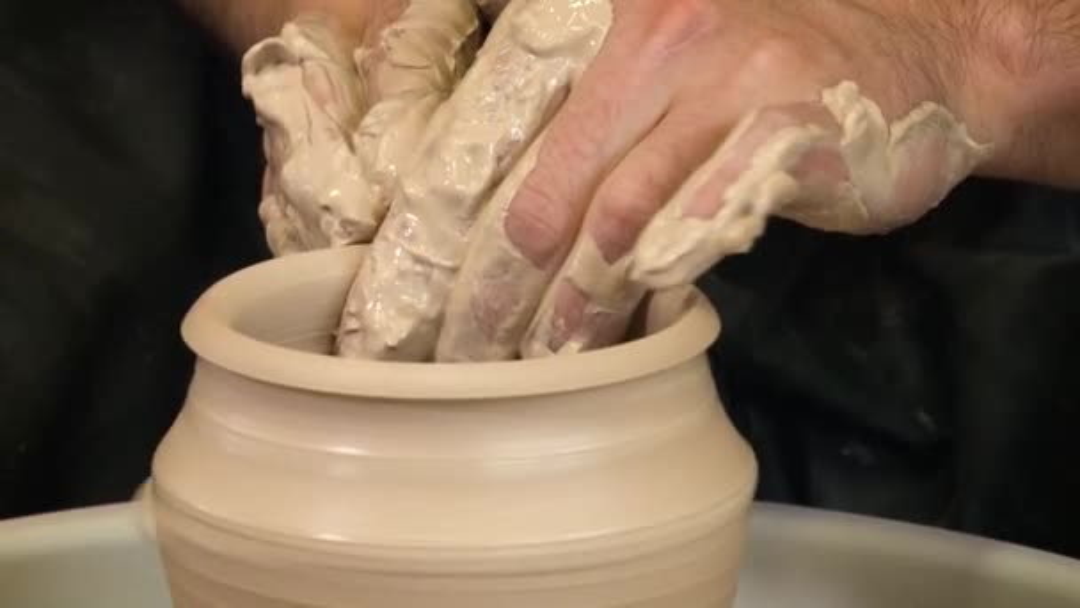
Prompt: depth of point column 993, row 56
Report lengths in cm.
Response: About 80.0cm.

Prompt: I'd like the distance from the camera to the pot rim. Report lengths in cm.
Response: The depth is 64.2cm.

Prompt: Estimate depth: point column 990, row 84. Report lengths in cm.
Response: The camera is 79.3cm from point column 990, row 84.

Prompt: hey which is further back, point column 951, row 25 or point column 667, row 363
Response: Point column 951, row 25 is further away.

